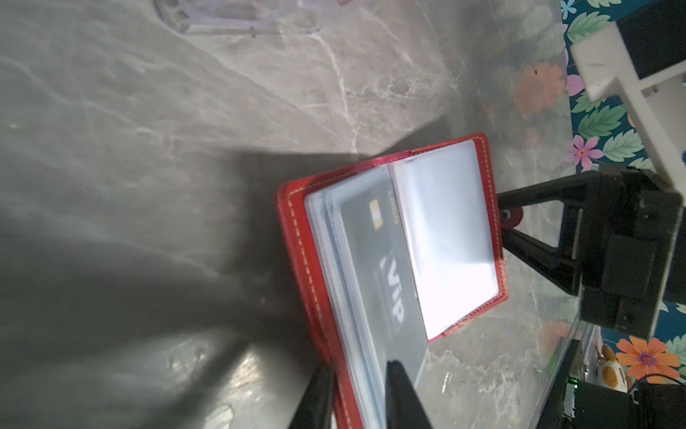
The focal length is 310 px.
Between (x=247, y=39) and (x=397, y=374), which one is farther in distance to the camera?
(x=247, y=39)

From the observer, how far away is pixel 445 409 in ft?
0.65

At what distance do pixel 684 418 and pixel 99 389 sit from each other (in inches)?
17.03

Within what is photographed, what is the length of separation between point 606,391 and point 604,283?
29.1 cm

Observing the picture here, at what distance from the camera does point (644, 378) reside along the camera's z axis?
0.53 meters

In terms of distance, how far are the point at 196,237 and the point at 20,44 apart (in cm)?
5.9

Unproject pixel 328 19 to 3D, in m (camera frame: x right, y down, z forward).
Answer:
(-0.006, -0.083, 0.138)

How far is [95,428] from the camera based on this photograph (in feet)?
0.28

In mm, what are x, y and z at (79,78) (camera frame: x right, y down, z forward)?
(-68, -33, 83)

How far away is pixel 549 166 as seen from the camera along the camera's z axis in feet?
1.28

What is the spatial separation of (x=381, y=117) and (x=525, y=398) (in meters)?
0.30

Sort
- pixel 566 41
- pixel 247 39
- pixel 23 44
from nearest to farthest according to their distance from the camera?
pixel 23 44
pixel 247 39
pixel 566 41

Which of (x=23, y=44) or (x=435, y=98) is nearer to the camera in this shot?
(x=23, y=44)

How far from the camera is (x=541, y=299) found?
0.34 meters

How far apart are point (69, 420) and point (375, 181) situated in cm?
10.9

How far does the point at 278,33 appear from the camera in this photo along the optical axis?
0.400 feet

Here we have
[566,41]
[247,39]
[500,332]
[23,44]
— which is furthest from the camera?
[566,41]

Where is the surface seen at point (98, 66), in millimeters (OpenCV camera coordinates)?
(-65, -37, 86)

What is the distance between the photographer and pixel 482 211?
0.583 ft

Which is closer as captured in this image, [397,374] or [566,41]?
[397,374]

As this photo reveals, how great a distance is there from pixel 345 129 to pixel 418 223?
2.18 inches

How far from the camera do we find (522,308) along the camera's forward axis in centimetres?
29.9

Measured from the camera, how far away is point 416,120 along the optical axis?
0.18m
